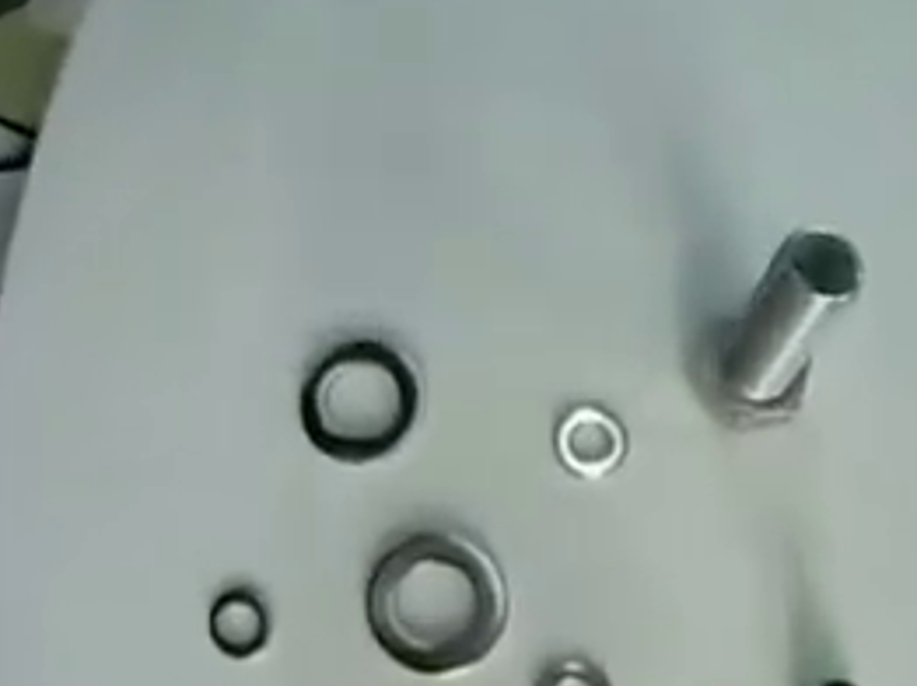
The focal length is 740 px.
| the small washer at (362,355) measured width | 0.03 m. |
| the small washer at (362,355) camera range | 0.21 m. |
